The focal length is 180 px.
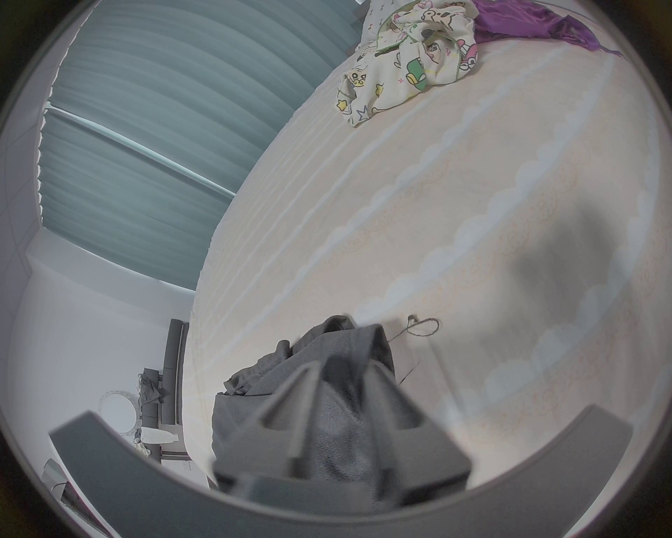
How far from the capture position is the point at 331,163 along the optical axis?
241 millimetres

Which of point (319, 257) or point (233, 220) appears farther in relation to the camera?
point (233, 220)

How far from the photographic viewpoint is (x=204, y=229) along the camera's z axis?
60.76 inches

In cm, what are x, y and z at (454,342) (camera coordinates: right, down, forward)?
(6.3, 3.8, 8.2)

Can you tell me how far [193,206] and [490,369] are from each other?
1.966m

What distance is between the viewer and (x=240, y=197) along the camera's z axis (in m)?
0.830

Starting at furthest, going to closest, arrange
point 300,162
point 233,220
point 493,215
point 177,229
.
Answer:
point 177,229
point 233,220
point 300,162
point 493,215

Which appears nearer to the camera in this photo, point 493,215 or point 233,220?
point 493,215

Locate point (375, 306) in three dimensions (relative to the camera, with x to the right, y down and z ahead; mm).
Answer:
(28, 26, 123)

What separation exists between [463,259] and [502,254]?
2.2cm

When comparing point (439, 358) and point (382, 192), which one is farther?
point (382, 192)

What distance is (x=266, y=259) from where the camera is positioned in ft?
0.930

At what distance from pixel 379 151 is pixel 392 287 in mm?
152

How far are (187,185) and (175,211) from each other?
315 millimetres

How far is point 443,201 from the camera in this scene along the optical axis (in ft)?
0.360

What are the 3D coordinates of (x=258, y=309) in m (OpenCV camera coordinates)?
(-0.112, 0.057, 0.247)

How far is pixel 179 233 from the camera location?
1463 mm

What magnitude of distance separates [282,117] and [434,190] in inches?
57.97

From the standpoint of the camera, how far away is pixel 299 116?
65.7 centimetres

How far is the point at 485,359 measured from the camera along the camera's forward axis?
6.8 centimetres

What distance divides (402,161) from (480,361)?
164mm

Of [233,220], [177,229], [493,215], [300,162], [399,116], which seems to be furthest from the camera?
[177,229]

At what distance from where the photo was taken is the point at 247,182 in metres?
0.871
